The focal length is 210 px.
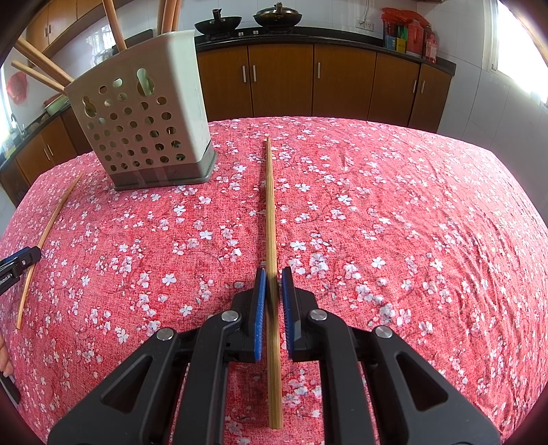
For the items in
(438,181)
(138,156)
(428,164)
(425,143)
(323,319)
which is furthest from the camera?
(425,143)

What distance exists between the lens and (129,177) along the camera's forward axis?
184mm

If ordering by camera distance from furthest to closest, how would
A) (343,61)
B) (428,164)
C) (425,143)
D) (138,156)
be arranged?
(343,61) > (425,143) > (428,164) > (138,156)

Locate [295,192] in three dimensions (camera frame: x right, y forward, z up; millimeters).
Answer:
(19, 180, 26)

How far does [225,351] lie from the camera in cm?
6.1

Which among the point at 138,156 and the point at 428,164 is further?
the point at 428,164

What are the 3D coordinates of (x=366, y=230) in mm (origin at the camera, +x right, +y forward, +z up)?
(71, 151, -6)

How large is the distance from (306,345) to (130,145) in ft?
0.674

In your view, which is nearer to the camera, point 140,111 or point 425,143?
point 140,111

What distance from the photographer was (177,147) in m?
0.164

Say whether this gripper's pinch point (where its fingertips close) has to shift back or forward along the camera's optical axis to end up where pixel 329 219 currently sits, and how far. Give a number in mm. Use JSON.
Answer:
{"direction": "forward", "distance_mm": 29}

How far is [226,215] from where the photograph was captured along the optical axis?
164mm

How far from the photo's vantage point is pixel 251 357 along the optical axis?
62 millimetres

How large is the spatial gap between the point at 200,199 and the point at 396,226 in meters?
0.167

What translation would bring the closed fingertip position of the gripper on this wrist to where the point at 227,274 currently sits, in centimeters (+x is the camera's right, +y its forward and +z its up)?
(-3.0, 0.2, 0.3)

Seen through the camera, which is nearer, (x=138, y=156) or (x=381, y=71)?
(x=138, y=156)

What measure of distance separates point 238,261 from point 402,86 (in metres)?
1.583

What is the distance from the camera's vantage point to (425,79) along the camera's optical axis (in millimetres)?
941

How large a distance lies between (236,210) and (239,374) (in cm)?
12.0

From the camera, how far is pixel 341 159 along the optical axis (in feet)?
0.698

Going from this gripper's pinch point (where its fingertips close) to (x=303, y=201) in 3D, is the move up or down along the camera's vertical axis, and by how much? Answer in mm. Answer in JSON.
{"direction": "up", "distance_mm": 54}

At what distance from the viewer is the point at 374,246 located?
0.141 m

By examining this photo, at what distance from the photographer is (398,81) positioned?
99.8cm

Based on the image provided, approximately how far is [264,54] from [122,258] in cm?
122.4

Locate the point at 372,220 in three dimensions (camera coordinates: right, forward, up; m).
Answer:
(0.079, 0.157, 0.001)

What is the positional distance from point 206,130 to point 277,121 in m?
0.128

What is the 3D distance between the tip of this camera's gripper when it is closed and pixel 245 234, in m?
0.042
